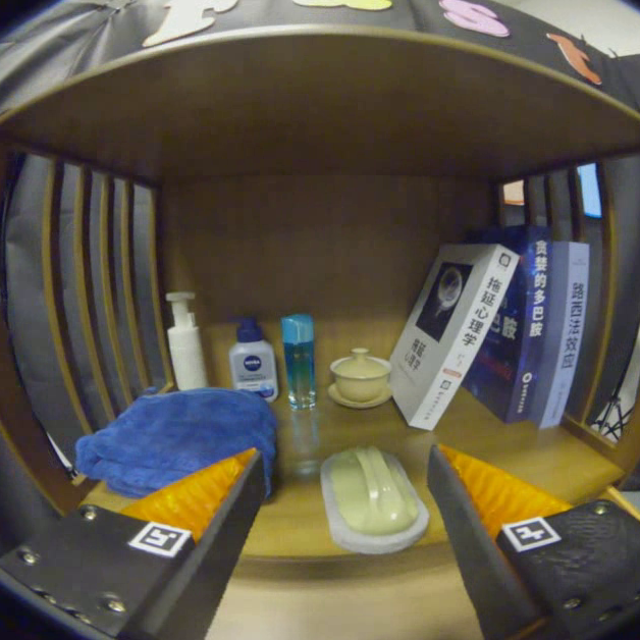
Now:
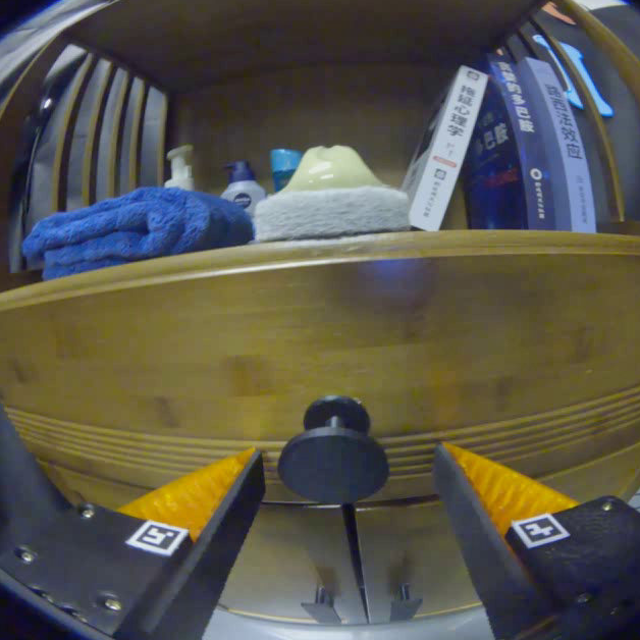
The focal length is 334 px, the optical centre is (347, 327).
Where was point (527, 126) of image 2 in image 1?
[536, 330]
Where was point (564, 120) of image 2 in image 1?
[573, 329]
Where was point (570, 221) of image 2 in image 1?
[541, 417]
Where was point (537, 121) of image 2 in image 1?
[548, 323]
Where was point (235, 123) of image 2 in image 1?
[234, 242]
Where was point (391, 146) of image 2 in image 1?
[394, 284]
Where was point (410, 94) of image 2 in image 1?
[421, 221]
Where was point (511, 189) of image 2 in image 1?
[500, 377]
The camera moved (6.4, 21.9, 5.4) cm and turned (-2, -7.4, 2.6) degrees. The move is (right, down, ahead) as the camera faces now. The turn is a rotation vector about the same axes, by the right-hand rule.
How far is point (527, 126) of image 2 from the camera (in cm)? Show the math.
Match in image 1: (536, 330)
Lens distortion: too large to triangulate
Estimated depth ≈ 24.6 cm
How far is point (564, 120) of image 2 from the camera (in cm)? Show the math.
Match in image 1: (573, 329)
Lens distortion: too large to triangulate
Estimated depth ≈ 21.7 cm
